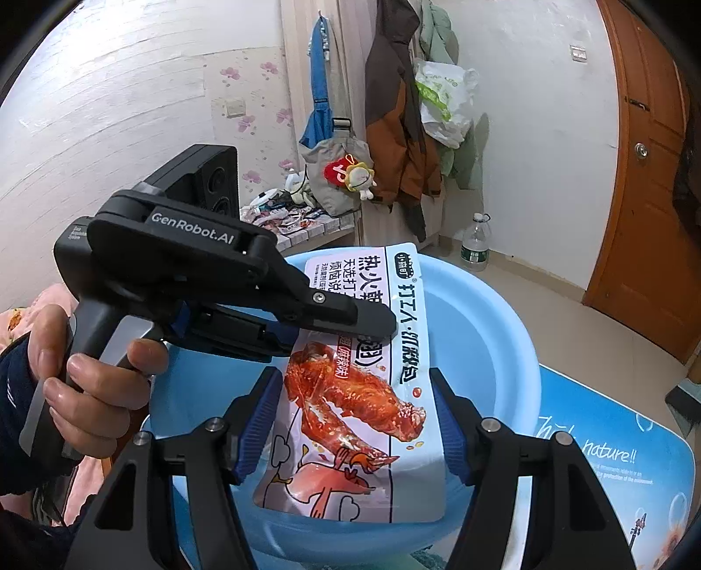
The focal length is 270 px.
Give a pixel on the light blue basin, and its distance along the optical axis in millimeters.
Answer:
[504,316], 154 millimeters

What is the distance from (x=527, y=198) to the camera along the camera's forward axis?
1.112 meters

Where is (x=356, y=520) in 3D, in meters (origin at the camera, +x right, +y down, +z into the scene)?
(0.002, 0.079, 0.072)

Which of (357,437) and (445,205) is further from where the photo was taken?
(445,205)

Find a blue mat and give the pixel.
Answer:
(614, 461)

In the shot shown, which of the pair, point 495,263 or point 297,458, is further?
point 495,263

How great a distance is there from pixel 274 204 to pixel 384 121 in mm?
552

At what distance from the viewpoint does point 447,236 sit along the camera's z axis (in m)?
1.613

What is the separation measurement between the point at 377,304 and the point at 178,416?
0.131 meters

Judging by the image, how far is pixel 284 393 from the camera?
110 millimetres

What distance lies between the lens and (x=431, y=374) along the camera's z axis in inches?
4.20

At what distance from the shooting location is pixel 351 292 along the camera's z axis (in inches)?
5.82

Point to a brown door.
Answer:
[649, 219]

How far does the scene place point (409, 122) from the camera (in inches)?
30.73

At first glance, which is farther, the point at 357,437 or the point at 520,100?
the point at 520,100

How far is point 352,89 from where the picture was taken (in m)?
0.774

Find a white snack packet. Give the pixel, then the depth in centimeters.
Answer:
(408, 307), 13.3 centimeters

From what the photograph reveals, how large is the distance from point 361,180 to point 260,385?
89.1cm

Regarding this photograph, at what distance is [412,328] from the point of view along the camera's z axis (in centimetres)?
12.4

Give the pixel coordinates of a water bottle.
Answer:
(476, 244)

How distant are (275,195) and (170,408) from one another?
111.3 cm

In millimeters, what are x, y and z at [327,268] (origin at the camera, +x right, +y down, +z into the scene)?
(-15, -20, 163)
